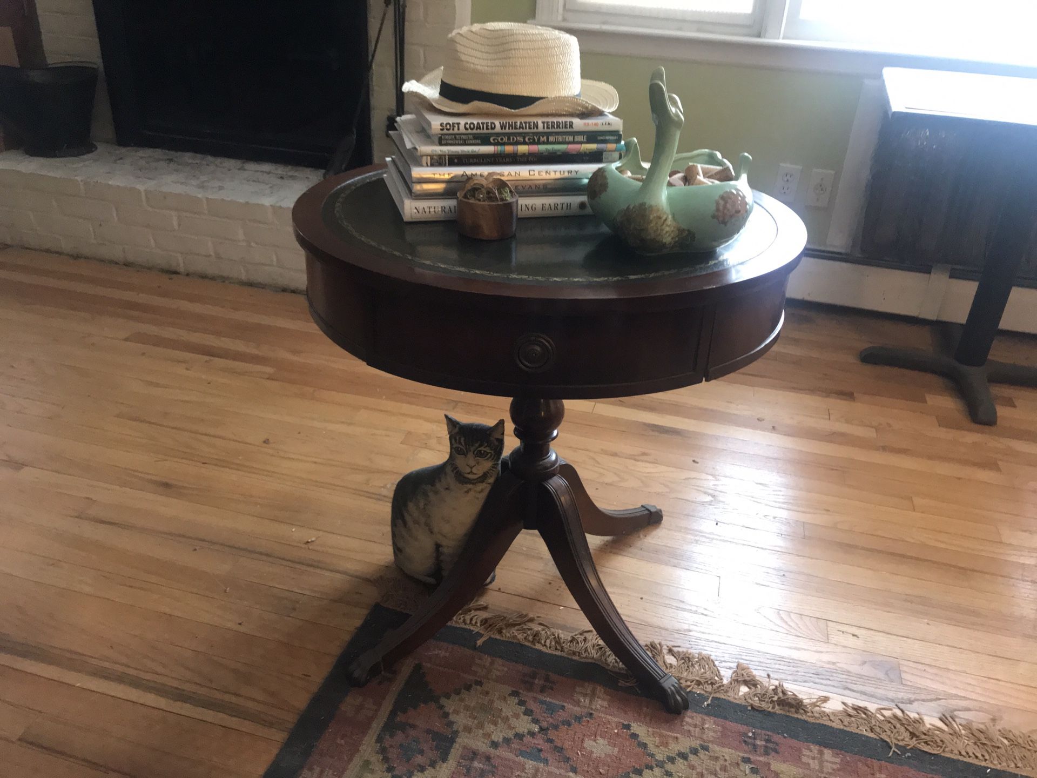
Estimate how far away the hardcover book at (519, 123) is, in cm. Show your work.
Edges: (419, 121), (623, 128)
Physical span: about 26.0 cm
Apparent span = sqrt((623 - 419)^2 + (128 - 121)^2) = 204 px
Focal length: about 810 px
Distance = focal length * physical span / apparent span = 810 * 26.0 / 204 = 103.2 cm
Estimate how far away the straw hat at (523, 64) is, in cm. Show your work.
Edges: (403, 86), (618, 95)
Physical span: about 27.6 cm
Apparent span = sqrt((618 - 403)^2 + (95 - 86)^2) = 215 px
Distance = focal length * physical span / apparent span = 810 * 27.6 / 215 = 104.0 cm
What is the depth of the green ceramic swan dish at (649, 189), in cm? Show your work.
Edges: (658, 67), (710, 250)
Physical span: about 21.3 cm
Apparent span = sqrt((710 - 658)^2 + (250 - 67)^2) = 190 px
Distance = focal length * physical span / apparent span = 810 * 21.3 / 190 = 90.8 cm
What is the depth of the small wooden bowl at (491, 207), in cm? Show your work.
Edges: (488, 175), (488, 240)
Physical span: about 7.8 cm
Apparent span = 240 - 175 = 65 px
Distance = focal length * physical span / apparent span = 810 * 7.8 / 65 = 97.2 cm
